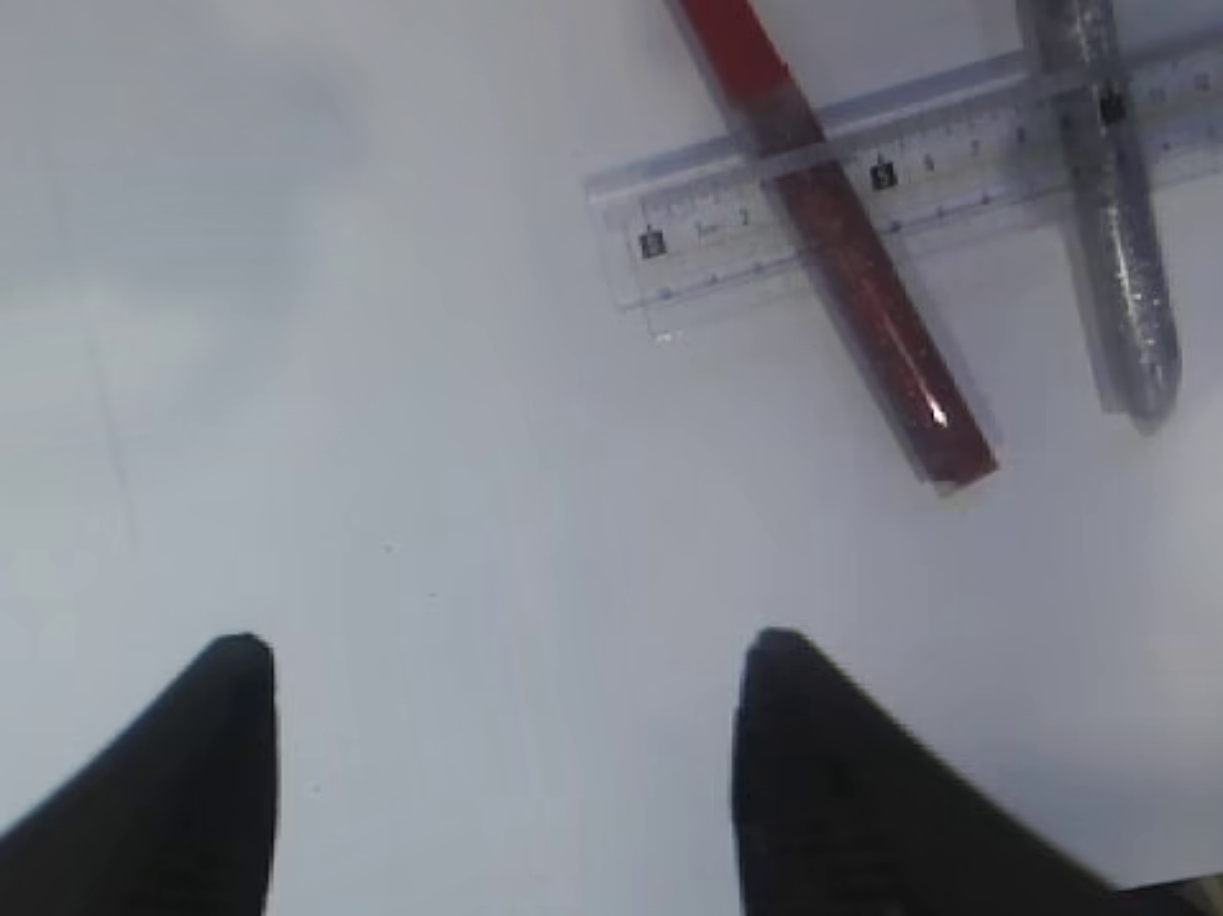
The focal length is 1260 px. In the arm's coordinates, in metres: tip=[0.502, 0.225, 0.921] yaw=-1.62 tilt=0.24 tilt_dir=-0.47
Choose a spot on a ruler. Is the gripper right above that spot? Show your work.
Ruler: pixel (953, 154)
Going straight down, the gripper lands at: (429, 429)
Error right in the picture ≈ 0.111 m
Error up in the picture ≈ 0.059 m
Picture right, in the arm's axes = (cos(yaw), sin(yaw)) = (cos(-1.62), sin(-1.62)) = (-0.049, -0.999)
Picture up, in the arm's axes = (-sin(yaw), cos(yaw)) = (0.999, -0.049)
Move = error right * picture right + error up * picture up = 0.111 * (-0.049, -0.999) + 0.059 * (0.999, -0.049) = (0.054, -0.114) m
New position = tip + move = (0.502, 0.225) + (0.054, -0.114) = (0.556, 0.111) m
Distance to move = sqrt(0.054^2 + (-0.114)^2) = 0.126 m
Lined up (within 0.02 m)? 0.126 >= 0.02, so no
